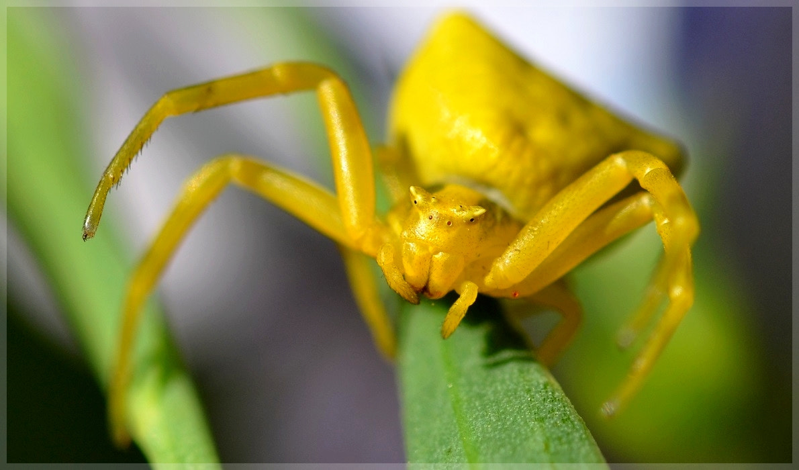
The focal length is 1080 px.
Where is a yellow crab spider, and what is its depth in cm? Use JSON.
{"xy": [447, 190], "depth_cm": 2.8}
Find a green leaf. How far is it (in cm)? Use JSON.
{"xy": [483, 393], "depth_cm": 2.5}
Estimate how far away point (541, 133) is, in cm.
3.0
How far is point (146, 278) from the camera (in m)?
0.031
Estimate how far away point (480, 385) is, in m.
0.025
